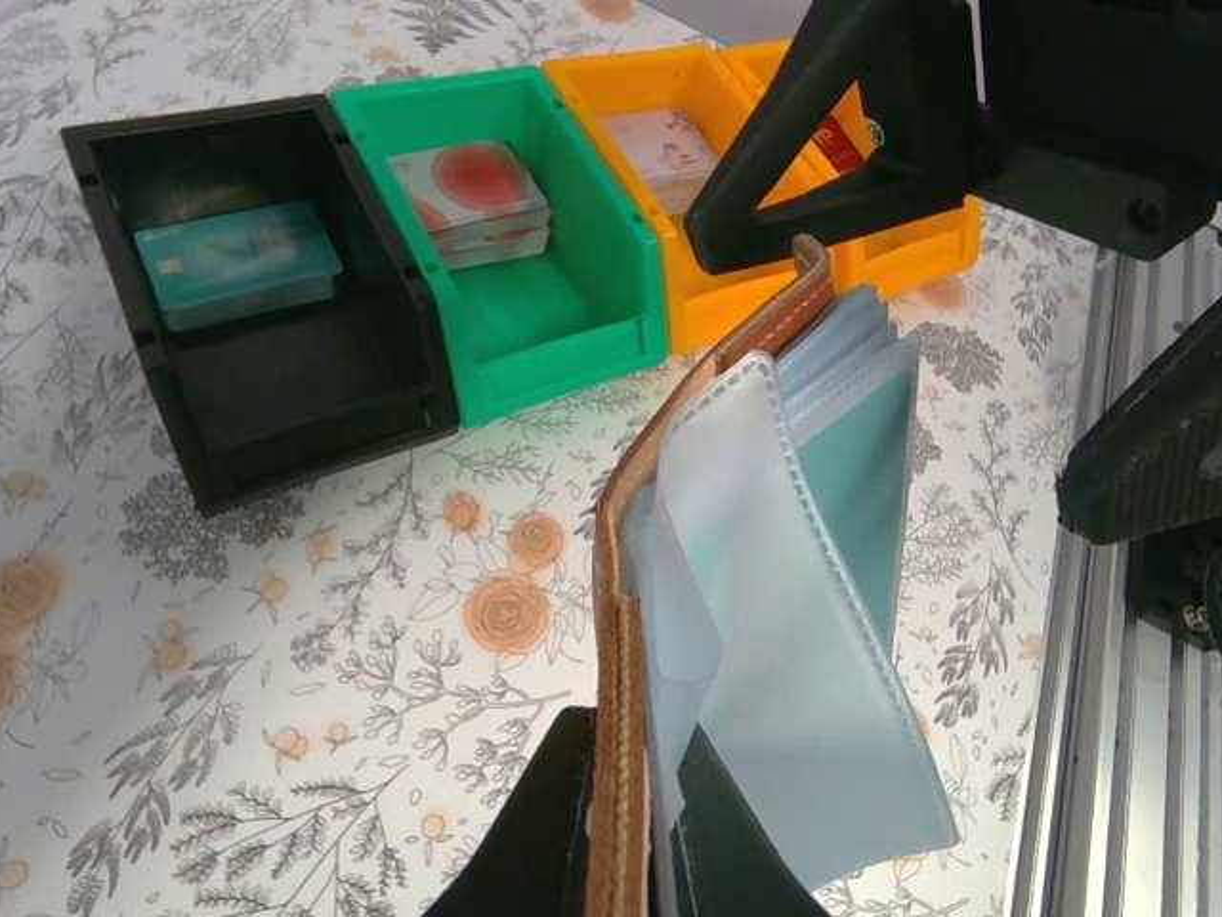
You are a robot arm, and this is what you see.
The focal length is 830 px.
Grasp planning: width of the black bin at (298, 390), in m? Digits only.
0.120
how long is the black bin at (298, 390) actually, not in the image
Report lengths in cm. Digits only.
18.3
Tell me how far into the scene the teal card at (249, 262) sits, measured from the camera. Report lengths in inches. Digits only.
16.7
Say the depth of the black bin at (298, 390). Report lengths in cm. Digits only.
41.6
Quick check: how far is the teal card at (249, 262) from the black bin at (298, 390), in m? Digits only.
0.074
